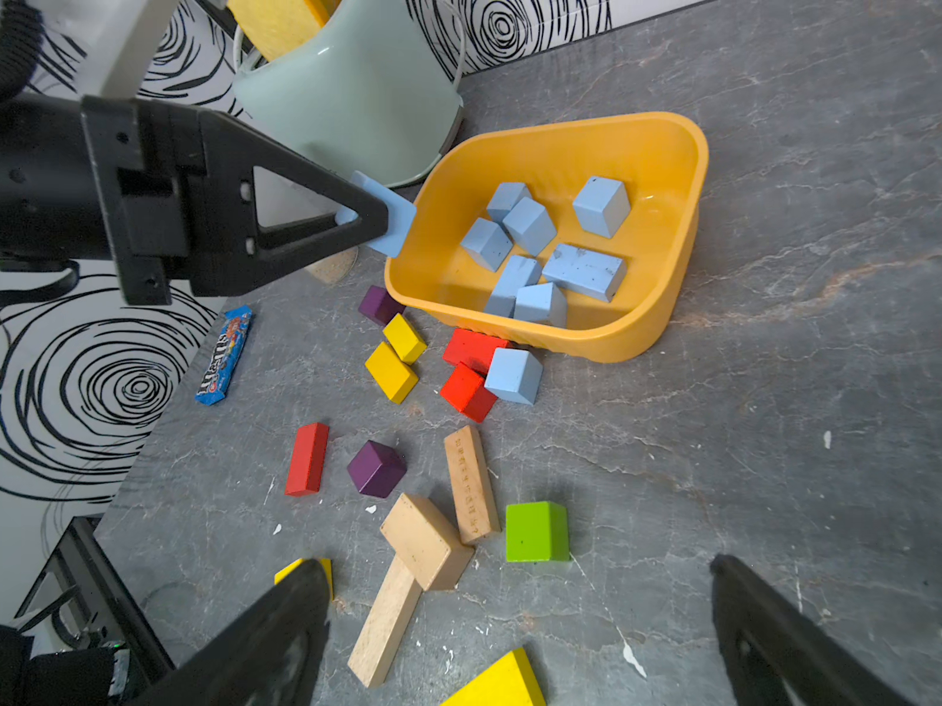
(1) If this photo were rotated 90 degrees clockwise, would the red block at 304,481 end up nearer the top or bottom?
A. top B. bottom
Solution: A.
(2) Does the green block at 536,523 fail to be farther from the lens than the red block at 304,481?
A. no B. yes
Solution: B.
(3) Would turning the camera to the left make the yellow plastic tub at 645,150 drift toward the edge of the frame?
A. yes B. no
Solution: A.
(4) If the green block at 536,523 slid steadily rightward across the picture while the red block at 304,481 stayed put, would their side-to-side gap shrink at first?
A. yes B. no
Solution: B.
